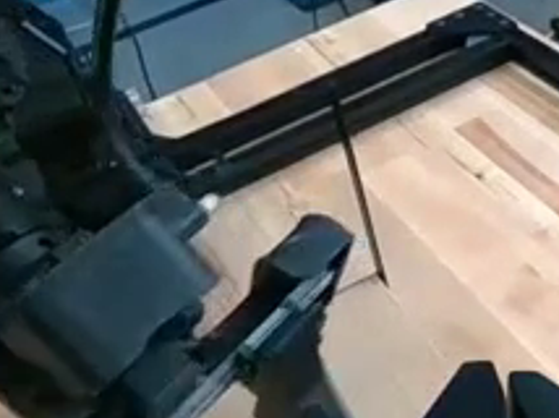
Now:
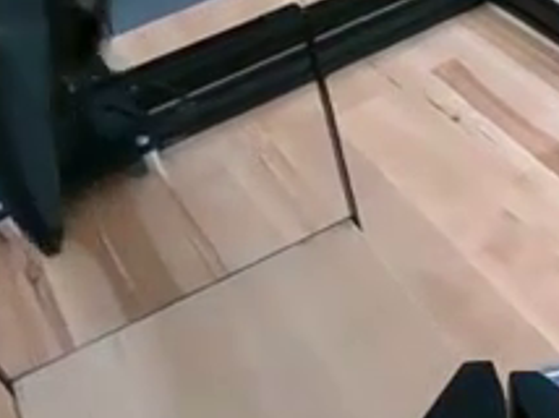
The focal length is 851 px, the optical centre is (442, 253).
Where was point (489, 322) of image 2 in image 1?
hidden
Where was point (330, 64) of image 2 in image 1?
[357, 124]
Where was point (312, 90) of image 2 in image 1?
[339, 149]
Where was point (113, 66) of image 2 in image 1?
[156, 131]
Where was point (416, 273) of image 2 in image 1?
[440, 325]
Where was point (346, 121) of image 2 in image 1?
[373, 179]
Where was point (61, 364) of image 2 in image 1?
hidden
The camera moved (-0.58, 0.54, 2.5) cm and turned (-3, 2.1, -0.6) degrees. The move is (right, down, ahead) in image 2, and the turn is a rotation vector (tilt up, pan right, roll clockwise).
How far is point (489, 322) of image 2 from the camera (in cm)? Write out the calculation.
Same point in image 1: hidden, so can't triangulate
Depth by eye ~ 48.2 cm
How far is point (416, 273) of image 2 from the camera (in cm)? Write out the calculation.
Same point in image 1: (440, 325)
Lens distortion: small
Corrected for the turn = (440, 325) rotated by (3, -2.1, 0.6) degrees = (408, 280)
Shift in x = 408 - 416 = -8 px, too small to triangulate
Depth by eye ~ 51.4 cm
